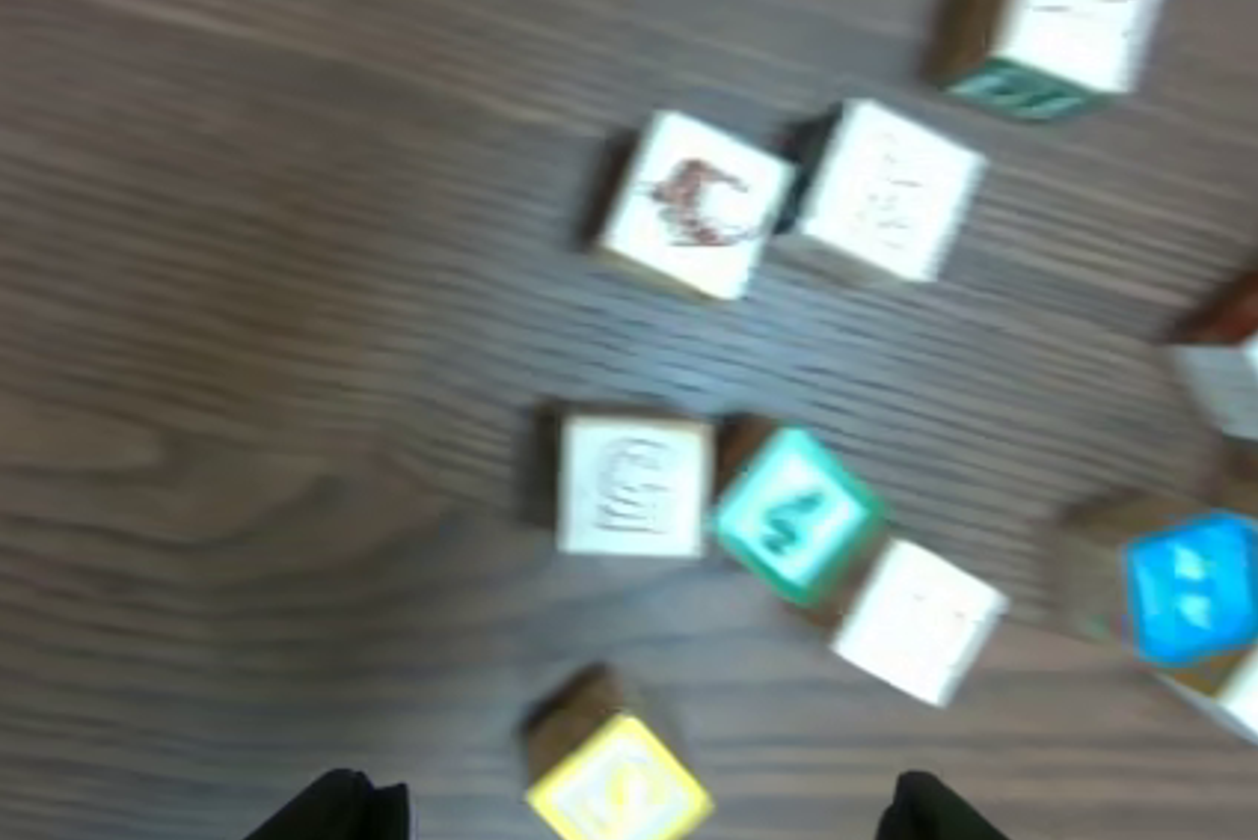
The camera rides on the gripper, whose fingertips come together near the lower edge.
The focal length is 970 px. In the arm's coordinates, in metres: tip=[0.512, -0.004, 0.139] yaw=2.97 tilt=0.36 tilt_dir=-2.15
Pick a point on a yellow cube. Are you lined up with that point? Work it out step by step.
Yellow cube: at (618, 796)
Going straight down, the gripper lands at: (515, 551)
Error right in the picture: about 0.021 m
Error up in the picture: about -0.050 m
Picture right, in the arm's axes = (cos(yaw), sin(yaw)) = (cos(2.97), sin(2.97)) = (-0.985, 0.171)
Picture up, in the arm's axes = (-sin(yaw), cos(yaw)) = (-0.171, -0.985)
Move = error right * picture right + error up * picture up = 0.021 * (-0.985, 0.171) + (-0.050) * (-0.171, -0.985) = (-0.012, 0.053) m
New position = tip + move = (0.512, -0.004) + (-0.012, 0.053) = (0.500, 0.049) m
Length of the move = sqrt((-0.012)^2 + 0.053^2) = 0.054 m
Lined up (within 0.02 m)? 0.054 >= 0.02, so no
